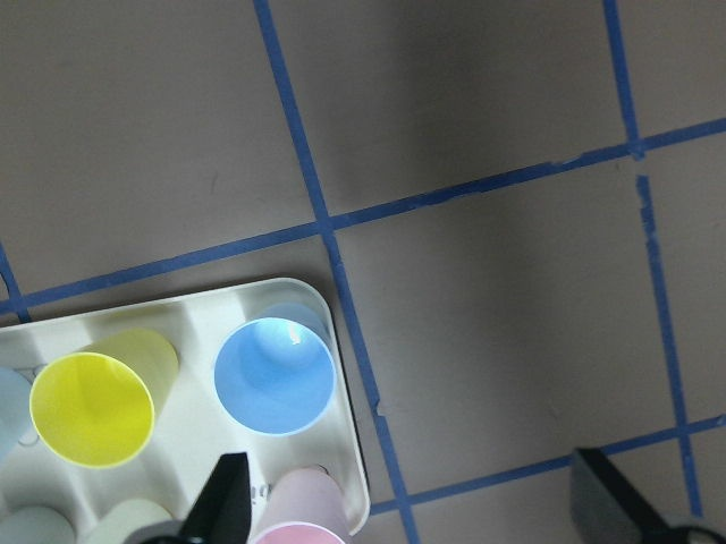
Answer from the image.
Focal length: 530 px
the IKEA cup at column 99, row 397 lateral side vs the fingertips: left
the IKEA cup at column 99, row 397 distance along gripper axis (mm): 188
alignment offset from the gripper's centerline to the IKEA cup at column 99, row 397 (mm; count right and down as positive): -194, 47
